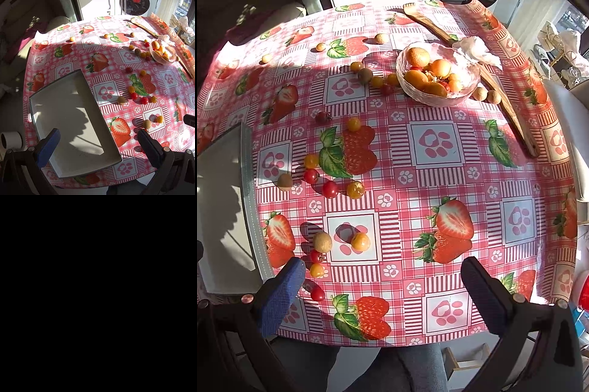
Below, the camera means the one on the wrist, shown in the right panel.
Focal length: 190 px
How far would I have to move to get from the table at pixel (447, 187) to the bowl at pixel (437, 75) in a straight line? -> 182 mm
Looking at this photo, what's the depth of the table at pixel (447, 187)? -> 249 mm
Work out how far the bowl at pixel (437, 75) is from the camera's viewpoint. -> 250 mm
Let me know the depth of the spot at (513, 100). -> 267 mm
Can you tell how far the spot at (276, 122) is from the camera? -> 265 mm
